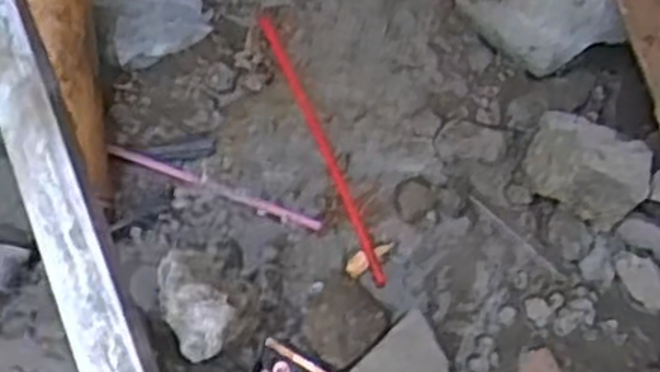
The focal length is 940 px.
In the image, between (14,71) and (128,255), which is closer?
(14,71)

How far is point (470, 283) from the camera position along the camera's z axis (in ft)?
2.372

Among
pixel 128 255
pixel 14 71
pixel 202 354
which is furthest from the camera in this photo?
pixel 128 255

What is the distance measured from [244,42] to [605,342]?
1.285 ft

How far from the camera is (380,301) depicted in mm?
724

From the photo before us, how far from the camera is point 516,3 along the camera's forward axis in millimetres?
752

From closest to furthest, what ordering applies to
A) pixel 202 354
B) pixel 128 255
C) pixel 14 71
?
pixel 14 71 → pixel 202 354 → pixel 128 255

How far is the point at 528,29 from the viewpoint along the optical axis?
746 mm

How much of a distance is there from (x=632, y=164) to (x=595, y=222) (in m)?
0.051

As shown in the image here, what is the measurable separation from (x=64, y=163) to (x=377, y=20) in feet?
1.408

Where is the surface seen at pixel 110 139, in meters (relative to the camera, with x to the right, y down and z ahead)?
(-0.183, -0.039, 0.792)

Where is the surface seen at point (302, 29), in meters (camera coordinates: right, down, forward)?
(-0.024, -0.135, 0.817)

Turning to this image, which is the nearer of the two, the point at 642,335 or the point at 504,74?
the point at 642,335

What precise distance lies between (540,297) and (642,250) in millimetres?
92

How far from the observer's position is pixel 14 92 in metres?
0.445

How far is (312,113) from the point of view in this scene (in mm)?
788

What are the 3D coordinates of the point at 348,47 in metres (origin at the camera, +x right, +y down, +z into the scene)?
(0.016, -0.118, 0.805)

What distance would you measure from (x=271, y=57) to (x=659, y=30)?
0.318 meters

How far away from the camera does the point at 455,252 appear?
73.2 cm

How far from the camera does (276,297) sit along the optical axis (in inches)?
29.05

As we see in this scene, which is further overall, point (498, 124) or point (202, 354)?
point (498, 124)

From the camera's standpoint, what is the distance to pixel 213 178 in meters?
0.776

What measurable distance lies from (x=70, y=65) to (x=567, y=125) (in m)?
0.392
